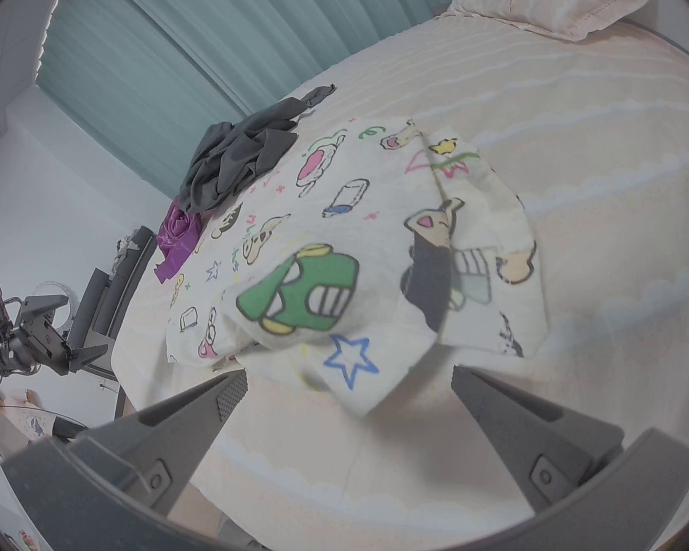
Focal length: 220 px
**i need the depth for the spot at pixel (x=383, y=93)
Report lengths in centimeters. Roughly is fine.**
It's 28 centimeters away.

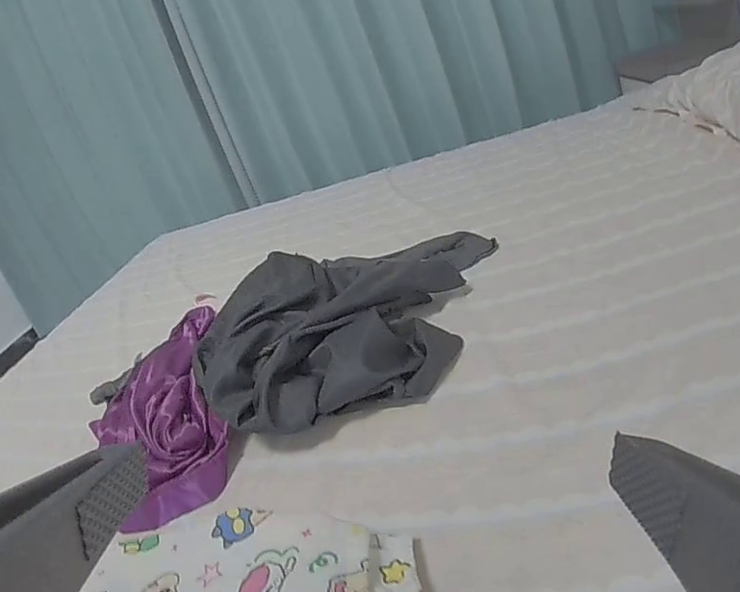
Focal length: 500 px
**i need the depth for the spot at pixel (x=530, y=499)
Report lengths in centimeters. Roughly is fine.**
It's 38 centimeters away.

